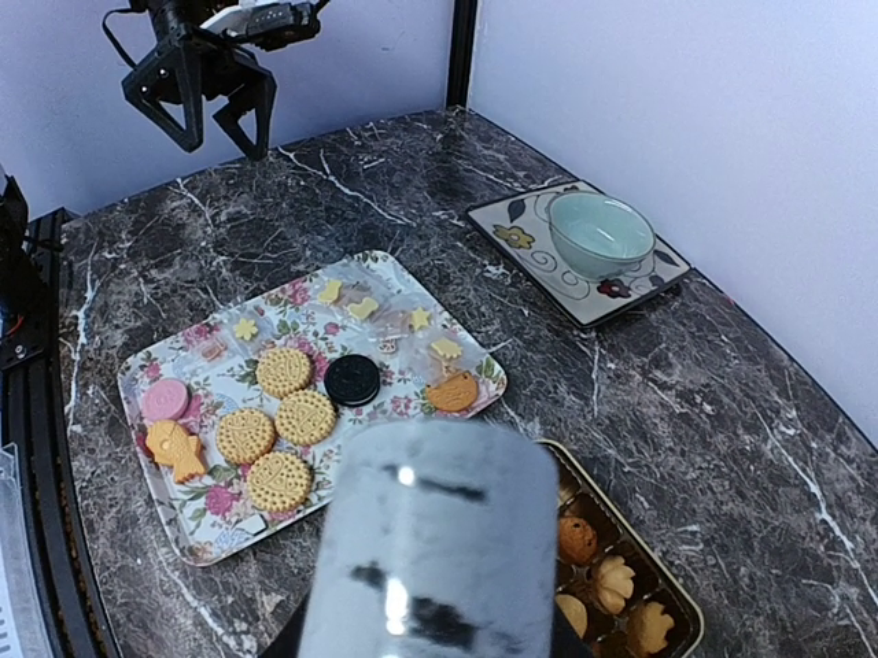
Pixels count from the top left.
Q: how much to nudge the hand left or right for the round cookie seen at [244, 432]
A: To be in line with the round cookie seen at [244, 432], the fingertips should slide 0.141 metres left.
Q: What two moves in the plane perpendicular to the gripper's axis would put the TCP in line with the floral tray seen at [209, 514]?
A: The alignment correction needed for the floral tray seen at [209, 514] in the gripper frame is 0.161 metres left and 0.166 metres down.
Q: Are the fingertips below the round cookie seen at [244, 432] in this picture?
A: Yes.
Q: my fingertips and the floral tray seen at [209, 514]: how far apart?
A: Right now, the floral tray seen at [209, 514] is 0.277 metres from the gripper tips.
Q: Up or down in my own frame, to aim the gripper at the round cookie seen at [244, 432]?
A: For pointing at the round cookie seen at [244, 432], the required vertical shift in the gripper's own frame is down.
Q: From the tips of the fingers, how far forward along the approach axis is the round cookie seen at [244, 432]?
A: Depth-wise, along the approach, the round cookie seen at [244, 432] lies in front of the fingers by 0.210 metres.
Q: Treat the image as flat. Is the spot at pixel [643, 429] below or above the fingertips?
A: The spot at pixel [643, 429] appears above the fingertips in the image.
